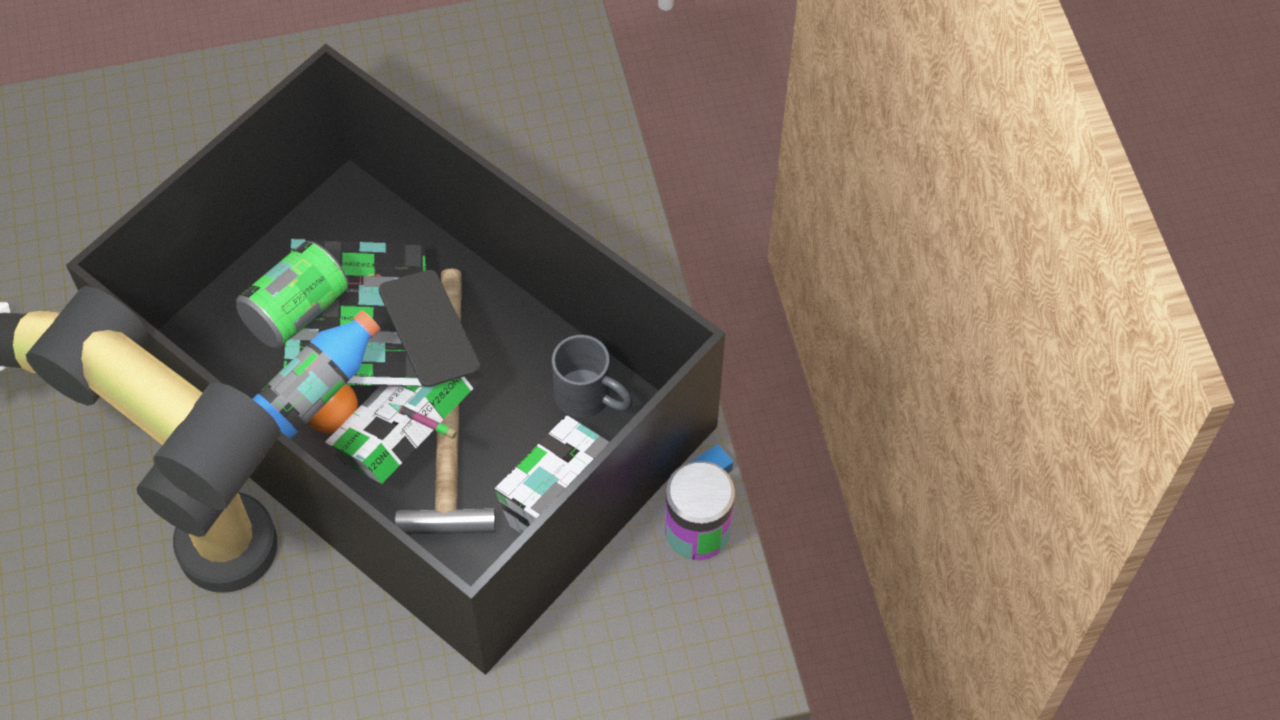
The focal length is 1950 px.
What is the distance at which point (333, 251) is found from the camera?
2.310 meters

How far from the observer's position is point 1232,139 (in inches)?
137.19

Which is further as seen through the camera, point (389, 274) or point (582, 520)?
point (389, 274)

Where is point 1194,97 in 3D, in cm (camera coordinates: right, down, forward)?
(100.5, -47.6, 353.0)

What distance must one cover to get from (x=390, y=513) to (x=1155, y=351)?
35.86 inches

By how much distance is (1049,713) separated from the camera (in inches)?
90.23

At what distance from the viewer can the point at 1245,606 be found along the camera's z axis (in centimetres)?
304.8

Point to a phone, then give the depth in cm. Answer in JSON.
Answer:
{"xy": [429, 328], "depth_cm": 219.6}

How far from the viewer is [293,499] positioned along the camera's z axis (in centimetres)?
216.1

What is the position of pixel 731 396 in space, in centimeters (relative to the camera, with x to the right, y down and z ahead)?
(15.2, 6.0, 322.5)

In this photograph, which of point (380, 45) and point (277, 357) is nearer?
point (277, 357)

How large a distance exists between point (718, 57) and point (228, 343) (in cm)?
149.9

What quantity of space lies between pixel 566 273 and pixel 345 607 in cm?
45.2

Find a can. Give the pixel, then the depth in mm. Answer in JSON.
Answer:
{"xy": [292, 294], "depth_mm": 2173}

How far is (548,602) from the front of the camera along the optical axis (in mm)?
2149

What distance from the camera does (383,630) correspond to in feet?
7.047

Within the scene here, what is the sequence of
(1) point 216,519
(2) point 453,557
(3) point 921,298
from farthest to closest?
(3) point 921,298 → (2) point 453,557 → (1) point 216,519

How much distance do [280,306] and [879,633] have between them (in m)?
1.252

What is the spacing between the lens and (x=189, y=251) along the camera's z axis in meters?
2.283
